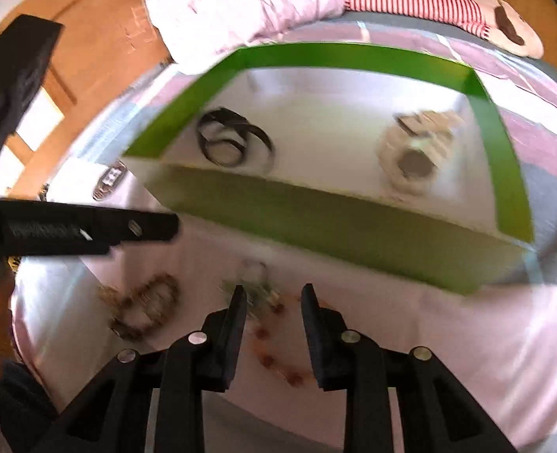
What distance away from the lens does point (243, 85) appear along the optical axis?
0.281 m

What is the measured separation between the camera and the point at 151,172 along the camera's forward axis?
0.529 feet

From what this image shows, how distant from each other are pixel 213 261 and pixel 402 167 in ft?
0.534

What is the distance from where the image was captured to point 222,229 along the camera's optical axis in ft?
0.632

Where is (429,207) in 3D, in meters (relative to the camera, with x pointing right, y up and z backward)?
(0.117, 0.015, -0.161)

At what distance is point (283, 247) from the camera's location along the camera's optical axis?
0.565ft

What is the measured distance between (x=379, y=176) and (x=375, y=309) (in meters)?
0.108

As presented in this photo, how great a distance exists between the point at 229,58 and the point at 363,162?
0.671ft

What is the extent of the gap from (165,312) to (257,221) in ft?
0.335

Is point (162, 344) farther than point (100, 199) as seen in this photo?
No

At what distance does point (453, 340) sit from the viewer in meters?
0.111

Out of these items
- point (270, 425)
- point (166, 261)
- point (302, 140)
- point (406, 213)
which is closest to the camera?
point (406, 213)

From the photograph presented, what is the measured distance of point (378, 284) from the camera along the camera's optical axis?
0.143 meters

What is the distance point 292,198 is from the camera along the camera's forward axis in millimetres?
118

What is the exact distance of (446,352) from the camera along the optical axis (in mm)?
109

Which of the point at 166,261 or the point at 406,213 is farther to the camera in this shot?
the point at 166,261

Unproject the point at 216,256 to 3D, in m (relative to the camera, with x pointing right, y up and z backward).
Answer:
(-0.048, -0.023, -0.181)

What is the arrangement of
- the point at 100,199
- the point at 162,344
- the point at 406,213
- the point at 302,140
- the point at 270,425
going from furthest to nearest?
the point at 100,199 > the point at 302,140 > the point at 162,344 > the point at 270,425 > the point at 406,213

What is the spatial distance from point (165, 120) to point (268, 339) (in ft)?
0.682

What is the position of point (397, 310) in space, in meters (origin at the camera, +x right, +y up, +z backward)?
(0.074, -0.052, -0.132)

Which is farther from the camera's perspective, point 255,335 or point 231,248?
point 231,248

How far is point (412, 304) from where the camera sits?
13.0cm

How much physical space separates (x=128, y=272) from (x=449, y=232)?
0.243 m
